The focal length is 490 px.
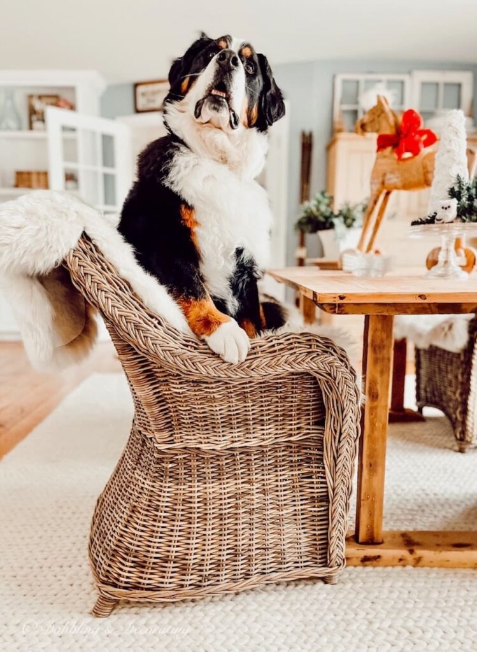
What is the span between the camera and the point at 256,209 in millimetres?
1077

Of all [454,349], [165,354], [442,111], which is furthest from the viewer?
[442,111]

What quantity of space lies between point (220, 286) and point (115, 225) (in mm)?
259

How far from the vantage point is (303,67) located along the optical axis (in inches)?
159

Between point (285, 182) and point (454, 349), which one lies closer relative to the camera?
point (454, 349)

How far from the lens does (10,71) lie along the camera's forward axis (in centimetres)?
401

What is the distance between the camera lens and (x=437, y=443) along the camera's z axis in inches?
74.1

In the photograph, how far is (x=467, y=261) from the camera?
157 centimetres

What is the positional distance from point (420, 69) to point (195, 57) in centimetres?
369

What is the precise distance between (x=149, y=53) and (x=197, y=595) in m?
3.86

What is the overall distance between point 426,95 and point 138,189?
3.95m

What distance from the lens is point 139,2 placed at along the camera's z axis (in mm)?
2930

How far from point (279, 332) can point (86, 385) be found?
1916mm

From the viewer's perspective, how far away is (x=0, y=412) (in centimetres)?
226

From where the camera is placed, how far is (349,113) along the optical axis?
161 inches

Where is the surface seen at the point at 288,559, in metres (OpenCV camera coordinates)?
(0.11, 0.50, 1.04)

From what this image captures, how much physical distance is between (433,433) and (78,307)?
60.7 inches

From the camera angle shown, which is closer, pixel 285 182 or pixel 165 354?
pixel 165 354

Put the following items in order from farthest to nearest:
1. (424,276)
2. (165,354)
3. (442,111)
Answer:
1. (442,111)
2. (424,276)
3. (165,354)

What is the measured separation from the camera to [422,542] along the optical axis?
1160mm

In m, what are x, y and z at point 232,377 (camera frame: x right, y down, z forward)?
(-0.01, 0.10, 0.93)

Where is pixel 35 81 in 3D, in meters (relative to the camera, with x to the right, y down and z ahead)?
(-1.69, -2.03, 4.04)

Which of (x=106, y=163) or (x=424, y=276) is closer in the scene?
(x=424, y=276)
